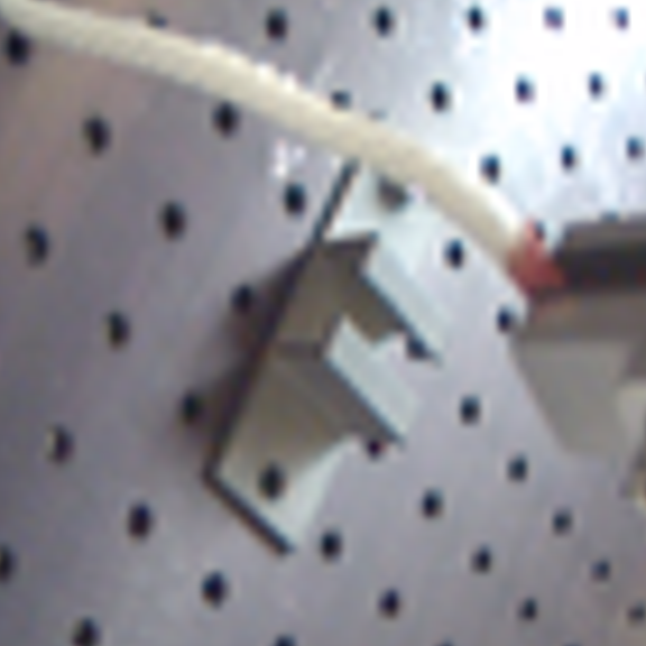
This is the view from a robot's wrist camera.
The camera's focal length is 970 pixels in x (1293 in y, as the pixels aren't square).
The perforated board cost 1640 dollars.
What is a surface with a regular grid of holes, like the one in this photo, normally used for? It is normally used for fixing or mounting parts in place using the holes.
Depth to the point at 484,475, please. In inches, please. 11.3
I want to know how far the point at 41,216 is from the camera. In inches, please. 8.5
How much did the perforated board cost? 1640 dollars
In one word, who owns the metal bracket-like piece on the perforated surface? Unknown
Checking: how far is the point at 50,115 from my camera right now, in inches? 8.5
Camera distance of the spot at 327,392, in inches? 9.4
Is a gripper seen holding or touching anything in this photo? No, I can't see a gripper clearly holding or touching anything here.
